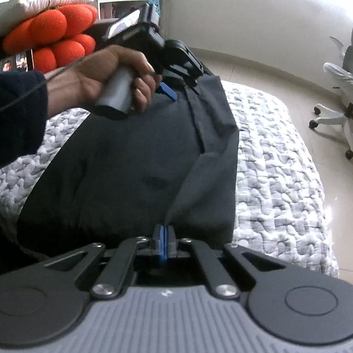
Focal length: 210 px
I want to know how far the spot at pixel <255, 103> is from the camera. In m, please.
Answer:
It's 0.436 m away.
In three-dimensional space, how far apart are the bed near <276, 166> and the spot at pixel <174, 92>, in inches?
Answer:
They're about 9.6 in apart.
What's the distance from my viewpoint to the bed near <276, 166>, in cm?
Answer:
29.6 cm from the camera.
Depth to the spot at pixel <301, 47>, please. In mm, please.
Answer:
1520 mm.
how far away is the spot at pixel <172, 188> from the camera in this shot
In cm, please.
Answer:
Close to 25.4 cm.
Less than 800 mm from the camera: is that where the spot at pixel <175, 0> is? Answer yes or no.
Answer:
no
